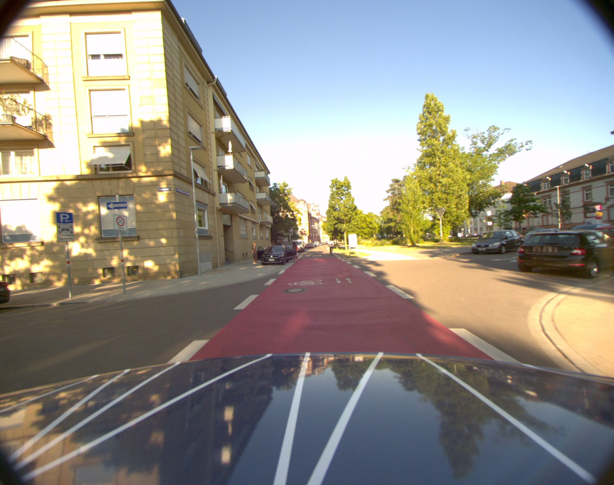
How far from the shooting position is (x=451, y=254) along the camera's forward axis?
15.6 m

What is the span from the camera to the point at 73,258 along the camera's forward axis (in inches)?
428

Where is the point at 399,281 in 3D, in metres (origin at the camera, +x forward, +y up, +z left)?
(7.46, -1.28, -3.16)

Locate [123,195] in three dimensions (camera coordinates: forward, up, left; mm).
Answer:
(10909, 2499, 9359)

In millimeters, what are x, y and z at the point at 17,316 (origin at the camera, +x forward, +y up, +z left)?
(6777, -2254, 9136)

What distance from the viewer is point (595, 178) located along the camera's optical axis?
36.5m

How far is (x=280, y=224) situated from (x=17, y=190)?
29.9 meters

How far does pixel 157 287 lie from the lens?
970cm

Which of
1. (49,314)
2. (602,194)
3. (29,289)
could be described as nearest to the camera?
(49,314)

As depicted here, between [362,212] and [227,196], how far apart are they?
50.8 metres

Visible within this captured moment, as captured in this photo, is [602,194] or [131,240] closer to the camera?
[131,240]

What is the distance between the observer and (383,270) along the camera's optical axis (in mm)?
10064

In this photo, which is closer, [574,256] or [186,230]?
[574,256]

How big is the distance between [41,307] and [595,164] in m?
67.0

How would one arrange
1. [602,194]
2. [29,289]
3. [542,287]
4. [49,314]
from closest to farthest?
1. [542,287]
2. [49,314]
3. [29,289]
4. [602,194]

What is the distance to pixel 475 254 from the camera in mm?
15108

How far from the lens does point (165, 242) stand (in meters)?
11.0

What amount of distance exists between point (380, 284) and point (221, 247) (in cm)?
1311

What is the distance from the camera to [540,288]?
5.99 meters

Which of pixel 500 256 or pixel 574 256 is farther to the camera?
pixel 500 256

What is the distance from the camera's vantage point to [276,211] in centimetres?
3733

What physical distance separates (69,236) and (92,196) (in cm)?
402

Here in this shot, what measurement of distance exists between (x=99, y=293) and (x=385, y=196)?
7550 centimetres
